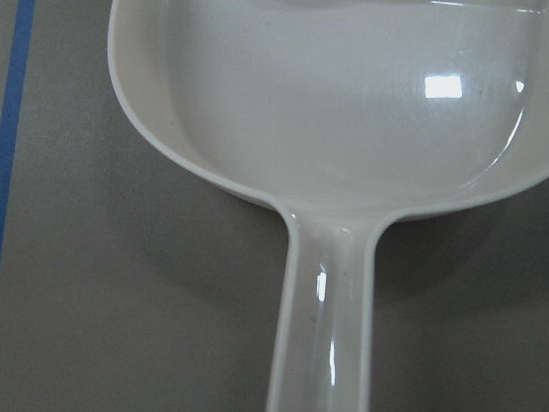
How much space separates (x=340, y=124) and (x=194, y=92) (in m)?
0.079

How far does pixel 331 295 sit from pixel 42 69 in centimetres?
20.2

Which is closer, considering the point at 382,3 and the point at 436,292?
the point at 436,292

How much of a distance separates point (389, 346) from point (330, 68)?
14.4 cm

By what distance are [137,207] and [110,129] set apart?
46 mm

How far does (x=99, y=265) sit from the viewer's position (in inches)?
9.07

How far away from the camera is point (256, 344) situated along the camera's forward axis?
0.217 meters

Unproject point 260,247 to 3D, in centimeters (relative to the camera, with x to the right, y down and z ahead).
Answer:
(-0.7, 2.0, 22.7)

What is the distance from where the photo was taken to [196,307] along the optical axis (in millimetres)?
223

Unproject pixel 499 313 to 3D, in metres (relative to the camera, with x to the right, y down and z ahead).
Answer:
(0.105, 0.050, 0.213)

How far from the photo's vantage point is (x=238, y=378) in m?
0.214

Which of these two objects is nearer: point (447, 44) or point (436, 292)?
point (436, 292)

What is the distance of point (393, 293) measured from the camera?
0.218 meters

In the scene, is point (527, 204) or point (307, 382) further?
point (527, 204)

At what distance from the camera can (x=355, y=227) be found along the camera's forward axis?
18.0 cm

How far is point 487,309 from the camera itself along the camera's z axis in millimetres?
214

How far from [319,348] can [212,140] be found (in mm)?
119

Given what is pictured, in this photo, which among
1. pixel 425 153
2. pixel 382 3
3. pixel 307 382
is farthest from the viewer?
pixel 382 3

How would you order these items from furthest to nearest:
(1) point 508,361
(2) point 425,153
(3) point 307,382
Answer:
1. (2) point 425,153
2. (1) point 508,361
3. (3) point 307,382

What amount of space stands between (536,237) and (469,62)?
0.097 m

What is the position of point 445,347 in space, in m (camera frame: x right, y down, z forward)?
(0.079, 0.065, 0.211)

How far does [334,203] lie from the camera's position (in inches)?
8.88

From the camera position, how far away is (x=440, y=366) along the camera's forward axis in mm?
210
